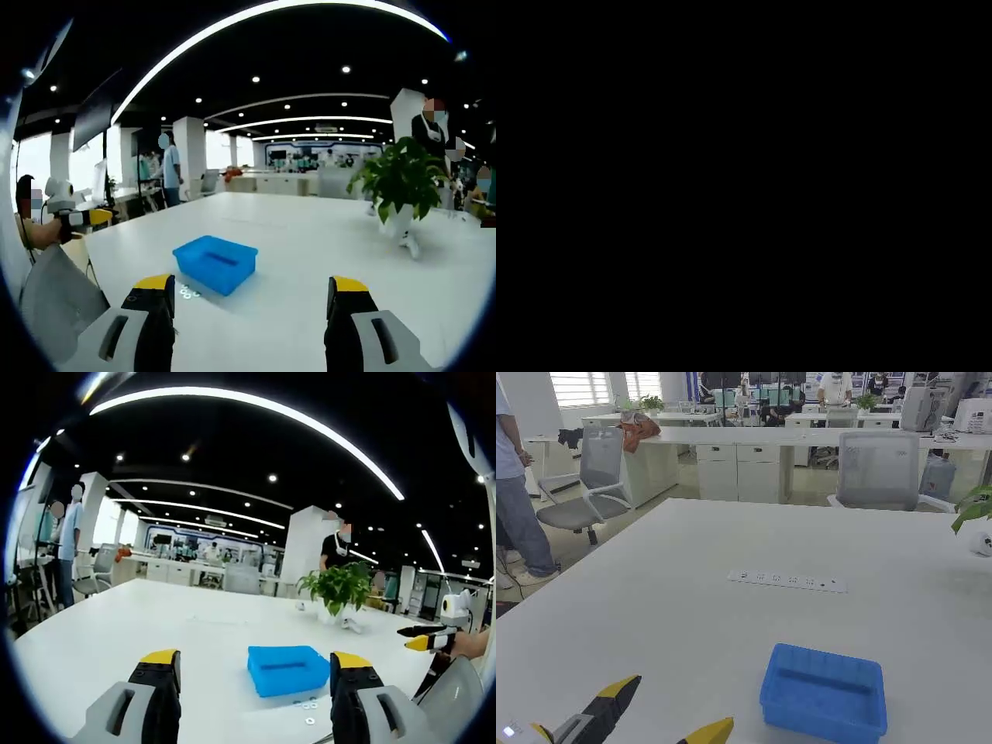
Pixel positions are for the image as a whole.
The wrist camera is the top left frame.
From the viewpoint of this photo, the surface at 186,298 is 10 inches away.
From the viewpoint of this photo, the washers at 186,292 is 11 inches away.
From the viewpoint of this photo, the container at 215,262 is 15 inches away.
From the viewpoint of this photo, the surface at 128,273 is 12 inches away.
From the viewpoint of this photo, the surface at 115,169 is 127 inches away.
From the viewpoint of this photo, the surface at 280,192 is 113 inches away.
